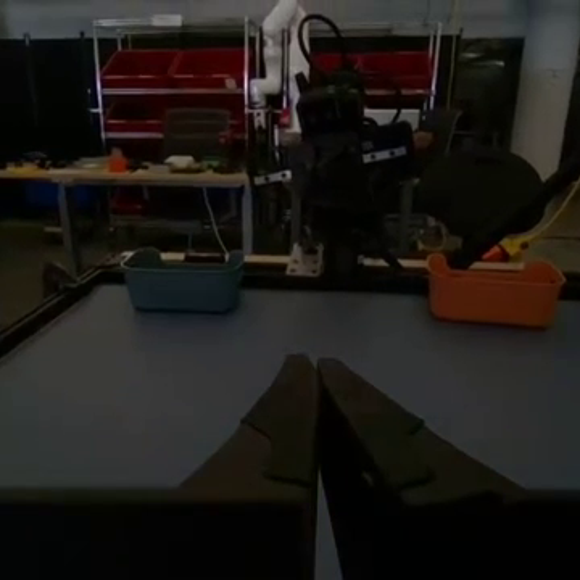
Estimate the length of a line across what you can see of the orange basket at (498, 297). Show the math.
Real size: about 14.3 cm
Opposite edges: (430, 285), (558, 296)
Size in the image = sqrt((558 - 430)^2 + (296 - 285)^2) = 128 px
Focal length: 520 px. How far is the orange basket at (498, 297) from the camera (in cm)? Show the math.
Depth = focal length * real size / size in the image = 520 * 14.3 / 128 = 58.1 cm
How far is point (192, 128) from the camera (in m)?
3.23
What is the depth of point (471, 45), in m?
4.22
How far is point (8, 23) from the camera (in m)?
3.98
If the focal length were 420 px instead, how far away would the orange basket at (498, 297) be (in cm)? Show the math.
Depth = focal length * real size / size in the image = 420 * 14.3 / 128 = 46.9 cm
